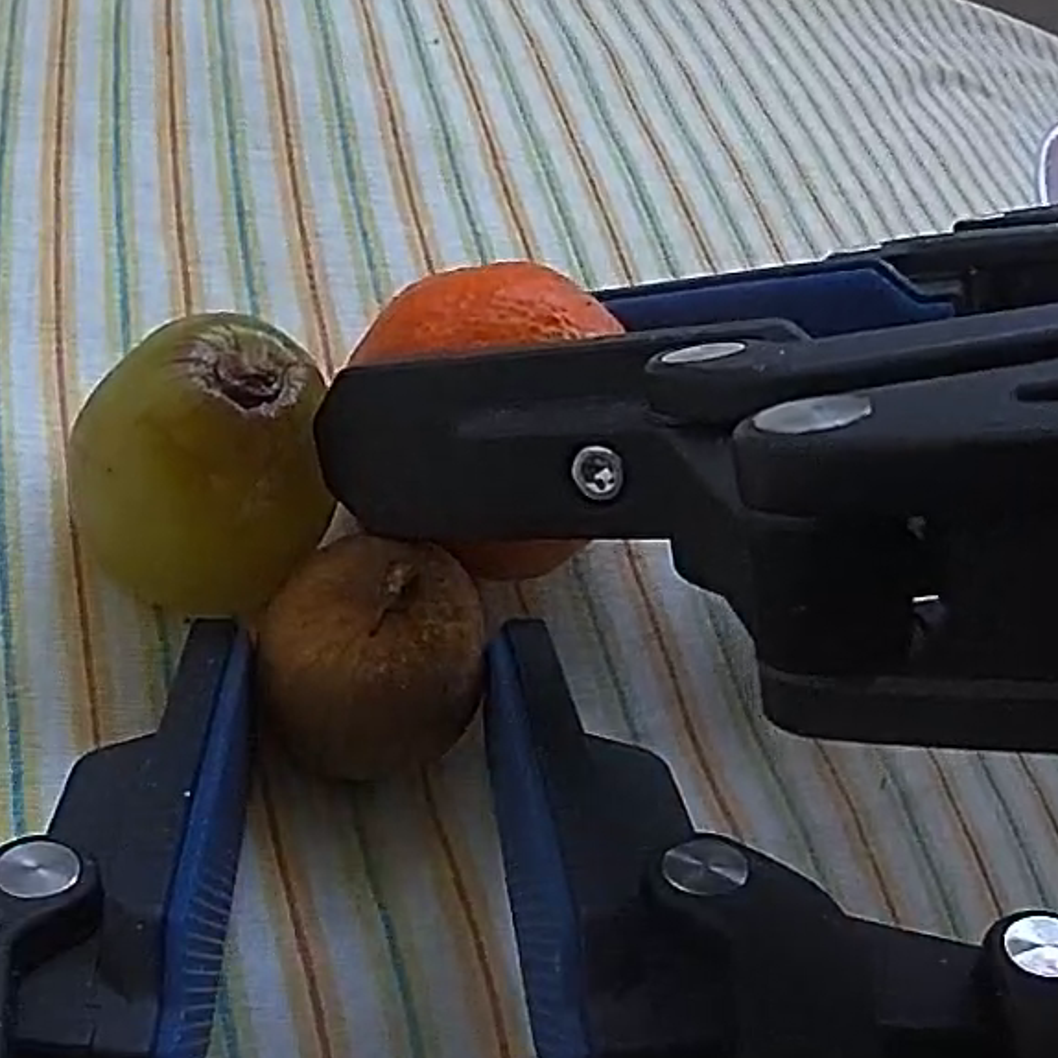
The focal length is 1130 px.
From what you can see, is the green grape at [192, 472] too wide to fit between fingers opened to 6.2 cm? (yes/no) no
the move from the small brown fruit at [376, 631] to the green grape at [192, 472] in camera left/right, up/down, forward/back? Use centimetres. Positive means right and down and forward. [-1.9, -1.6, 0.3]
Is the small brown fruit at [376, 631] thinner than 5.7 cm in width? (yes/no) yes
